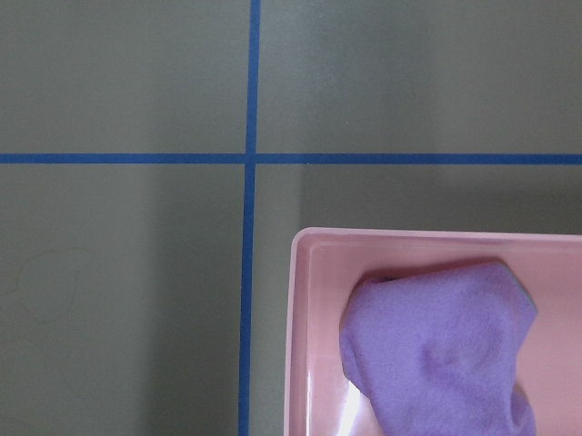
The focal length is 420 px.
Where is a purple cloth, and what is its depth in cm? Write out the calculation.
Position in the image: (431, 341)
Opposite edges: (341, 349), (518, 349)
Span in the image = 518 - 341 = 177 px
Real span ≈ 14.4 cm
Depth = focal length · real span / span in the image = 420 · 14.4 / 177 = 34.2 cm
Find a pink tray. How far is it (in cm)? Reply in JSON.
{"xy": [332, 259], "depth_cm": 39.1}
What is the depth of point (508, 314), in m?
0.342
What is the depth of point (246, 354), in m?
0.396
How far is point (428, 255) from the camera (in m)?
0.386
